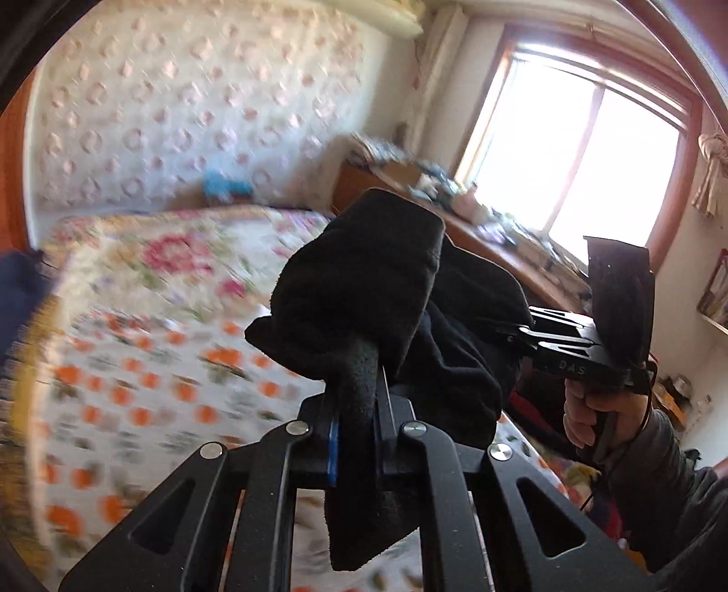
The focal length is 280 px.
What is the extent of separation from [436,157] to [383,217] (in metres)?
2.037

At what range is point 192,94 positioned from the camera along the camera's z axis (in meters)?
1.112

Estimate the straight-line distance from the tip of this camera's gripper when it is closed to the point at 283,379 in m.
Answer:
0.217

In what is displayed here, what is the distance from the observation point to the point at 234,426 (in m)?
0.252

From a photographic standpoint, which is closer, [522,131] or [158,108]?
[158,108]

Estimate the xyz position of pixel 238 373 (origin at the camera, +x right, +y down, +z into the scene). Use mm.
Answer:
(-139, 79, 304)

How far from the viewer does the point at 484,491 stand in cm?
6.2

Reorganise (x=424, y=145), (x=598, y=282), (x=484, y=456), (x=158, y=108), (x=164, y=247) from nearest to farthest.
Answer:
1. (x=484, y=456)
2. (x=598, y=282)
3. (x=164, y=247)
4. (x=158, y=108)
5. (x=424, y=145)

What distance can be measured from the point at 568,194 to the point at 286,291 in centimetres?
182.8

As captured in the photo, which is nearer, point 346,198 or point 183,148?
point 183,148

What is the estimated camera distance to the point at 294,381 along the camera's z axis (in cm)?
32.4

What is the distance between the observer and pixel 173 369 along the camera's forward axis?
0.270 meters

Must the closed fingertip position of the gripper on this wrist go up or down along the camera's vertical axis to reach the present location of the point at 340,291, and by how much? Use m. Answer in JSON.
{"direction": "up", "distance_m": 0.041}

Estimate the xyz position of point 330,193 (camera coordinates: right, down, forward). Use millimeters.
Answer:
(-215, -889, 2122)

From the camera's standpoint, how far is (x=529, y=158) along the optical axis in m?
1.363

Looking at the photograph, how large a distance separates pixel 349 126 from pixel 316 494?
219.4 centimetres

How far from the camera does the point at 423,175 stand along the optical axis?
163.5 centimetres

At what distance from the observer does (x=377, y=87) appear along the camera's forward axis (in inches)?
66.33

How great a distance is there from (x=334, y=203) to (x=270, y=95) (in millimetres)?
999

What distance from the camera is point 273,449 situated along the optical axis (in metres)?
0.070

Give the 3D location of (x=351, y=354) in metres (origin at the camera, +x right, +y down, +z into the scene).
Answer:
(-0.002, 0.019, 0.107)

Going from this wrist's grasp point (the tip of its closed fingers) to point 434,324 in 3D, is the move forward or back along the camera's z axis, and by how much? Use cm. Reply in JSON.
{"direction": "forward", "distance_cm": 5.3}

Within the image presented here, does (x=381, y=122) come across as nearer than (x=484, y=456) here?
No

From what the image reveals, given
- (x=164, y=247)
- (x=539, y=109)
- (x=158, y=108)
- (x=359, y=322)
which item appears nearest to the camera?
(x=359, y=322)

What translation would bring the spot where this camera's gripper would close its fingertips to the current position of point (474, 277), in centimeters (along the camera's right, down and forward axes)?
(10.0, -5.9, 9.4)

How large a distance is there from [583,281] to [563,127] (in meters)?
0.977

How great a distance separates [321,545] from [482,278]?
0.281m
